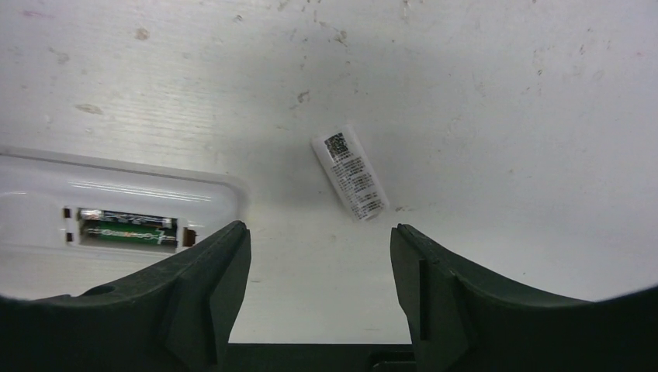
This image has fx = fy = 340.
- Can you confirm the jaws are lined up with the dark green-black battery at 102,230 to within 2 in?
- nope
